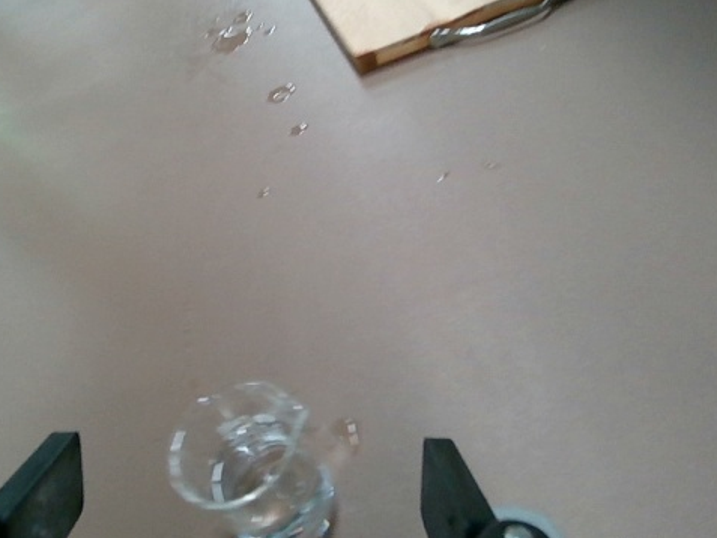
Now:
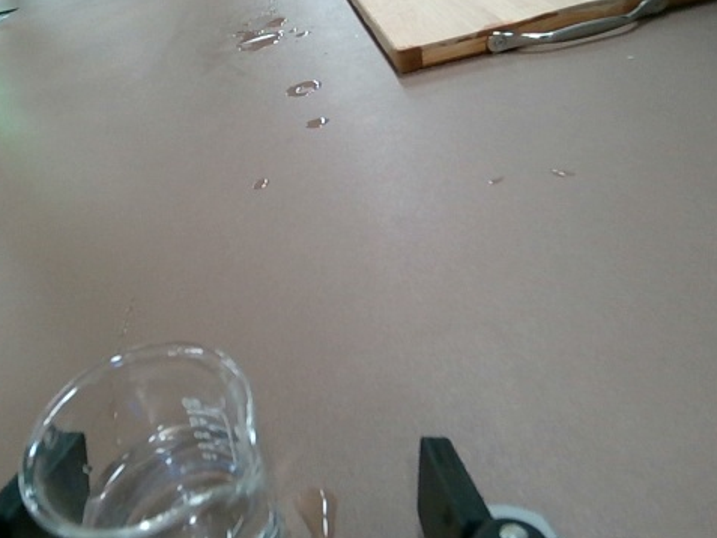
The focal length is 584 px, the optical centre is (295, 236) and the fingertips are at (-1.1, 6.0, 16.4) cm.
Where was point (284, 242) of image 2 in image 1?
[292, 244]
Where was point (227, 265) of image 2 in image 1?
[252, 267]
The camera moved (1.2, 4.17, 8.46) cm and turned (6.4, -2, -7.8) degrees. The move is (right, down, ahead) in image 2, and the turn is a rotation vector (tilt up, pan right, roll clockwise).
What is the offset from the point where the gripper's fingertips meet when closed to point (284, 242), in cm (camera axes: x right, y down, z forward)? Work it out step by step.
Match in image 1: (292, 244)
Lens distortion: small
Corrected for the turn = (292, 244) rotated by (-6.4, 2, 7.8) degrees = (307, 310)
Shift in y = 310 - 242 = 68 px
Pixels from centre = 310 - 236 = 74 px
Depth = (focal length × move down - pixels from centre × move ahead) / shift = (584 × 4.17 - 74 × 8.46) / 68 = (2435.28 - 626.04) / 68 = 1809.24 / 68 = 26.6 cm
Right of the camera = (x - centre x) × depth / focal length = (284 - 295) × 26.6 / 584 = -0.5 cm
Down from the camera = (y - centre y) × depth / focal length = (242 - 236) × 26.6 / 584 = 0.3 cm
From the fingertips = (right, down, depth) - fingertips = (-0.5, 0.3, 26.6) - (-1.1, 6.0, 16.4) = (0.6, -5.7, 10.2) cm
If I closed now, would that point be between the fingertips? no
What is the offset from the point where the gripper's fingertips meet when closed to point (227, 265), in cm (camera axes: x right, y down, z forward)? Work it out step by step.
Match in image 1: (252, 267)
Lens distortion: small
Corrected for the turn = (252, 267) rotated by (-6.4, 2, 7.8) degrees = (264, 328)
Shift in y = 328 - 265 = 63 px
Pixels from centre = 328 - 236 = 92 px
Depth = (focal length × move down - pixels from centre × move ahead) / shift = (584 × 4.17 - 92 × 8.46) / 63 = (2435.28 - 778.32) / 63 = 1656.96 / 63 = 26.3 cm
Right of the camera = (x - centre x) × depth / focal length = (227 - 295) × 26.3 / 584 = -3.1 cm
Down from the camera = (y - centre y) × depth / focal length = (265 - 236) × 26.3 / 584 = 1.3 cm
From the fingertips = (right, down, depth) - fingertips = (-3.1, 1.3, 26.3) - (-1.1, 6.0, 16.4) = (-2.0, -4.7, 9.9) cm
If I closed now, would that point be between the fingertips? no
